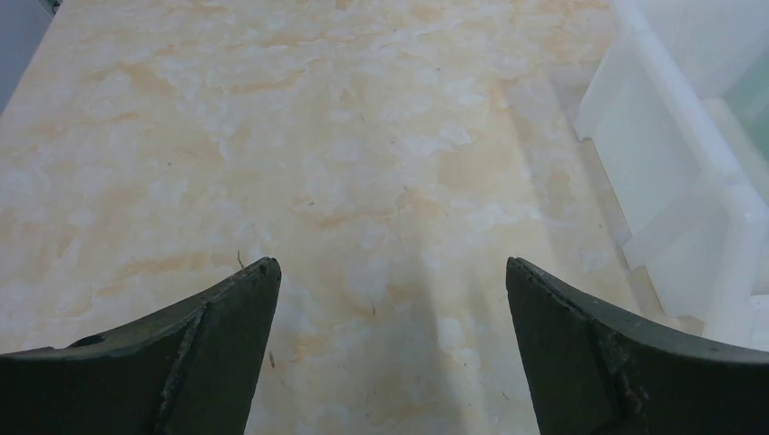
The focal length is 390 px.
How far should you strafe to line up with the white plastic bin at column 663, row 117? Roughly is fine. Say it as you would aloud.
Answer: Right twelve centimetres
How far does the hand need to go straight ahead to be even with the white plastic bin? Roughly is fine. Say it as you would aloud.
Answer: Seven centimetres
